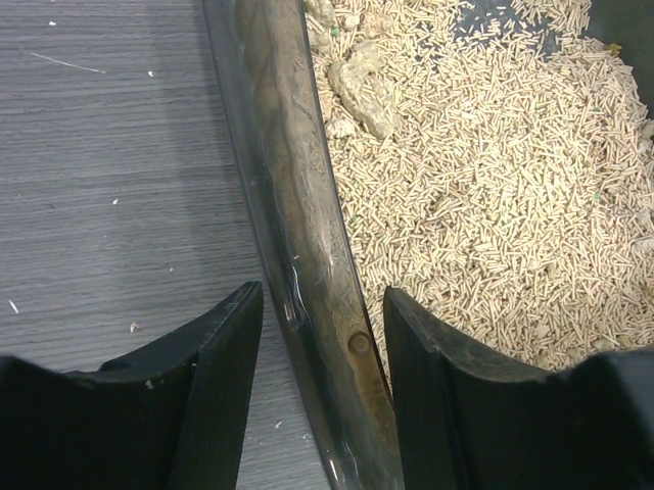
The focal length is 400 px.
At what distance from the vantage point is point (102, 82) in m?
0.209

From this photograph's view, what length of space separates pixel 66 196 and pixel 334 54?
157mm

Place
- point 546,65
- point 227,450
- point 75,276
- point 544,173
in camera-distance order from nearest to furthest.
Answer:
1. point 227,450
2. point 75,276
3. point 544,173
4. point 546,65

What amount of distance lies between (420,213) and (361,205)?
33mm

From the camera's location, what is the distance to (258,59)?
140mm

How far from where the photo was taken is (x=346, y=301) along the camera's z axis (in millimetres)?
131

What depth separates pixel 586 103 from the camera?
0.239 meters

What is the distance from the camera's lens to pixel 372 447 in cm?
13.3

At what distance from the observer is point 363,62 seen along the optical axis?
0.215m

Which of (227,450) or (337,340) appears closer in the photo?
(227,450)

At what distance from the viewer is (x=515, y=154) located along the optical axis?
8.71 inches

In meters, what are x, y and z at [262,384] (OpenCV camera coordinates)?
(-0.033, 0.071, 0.206)

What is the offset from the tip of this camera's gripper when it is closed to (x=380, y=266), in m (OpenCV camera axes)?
(0.029, -0.007, 0.046)

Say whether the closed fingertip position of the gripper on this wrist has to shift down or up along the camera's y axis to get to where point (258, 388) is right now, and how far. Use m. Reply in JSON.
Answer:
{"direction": "down", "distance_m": 0.056}

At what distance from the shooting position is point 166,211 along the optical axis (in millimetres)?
207

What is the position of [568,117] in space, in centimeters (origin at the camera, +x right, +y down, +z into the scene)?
(14.5, -7.8, 23.7)

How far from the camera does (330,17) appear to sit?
0.203 m

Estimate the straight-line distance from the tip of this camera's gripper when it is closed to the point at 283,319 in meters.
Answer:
0.022

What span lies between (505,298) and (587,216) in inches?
2.85

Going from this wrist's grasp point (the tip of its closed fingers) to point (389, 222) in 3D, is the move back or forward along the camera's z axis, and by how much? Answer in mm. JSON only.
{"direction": "forward", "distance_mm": 52}

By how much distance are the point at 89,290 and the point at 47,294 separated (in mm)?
19

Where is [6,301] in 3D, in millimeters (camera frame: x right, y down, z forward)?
(-155, 26, 191)

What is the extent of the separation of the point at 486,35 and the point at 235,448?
26.3cm

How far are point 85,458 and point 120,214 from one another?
185mm

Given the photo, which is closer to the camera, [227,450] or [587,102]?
[227,450]

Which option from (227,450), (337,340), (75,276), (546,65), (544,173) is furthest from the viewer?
(546,65)
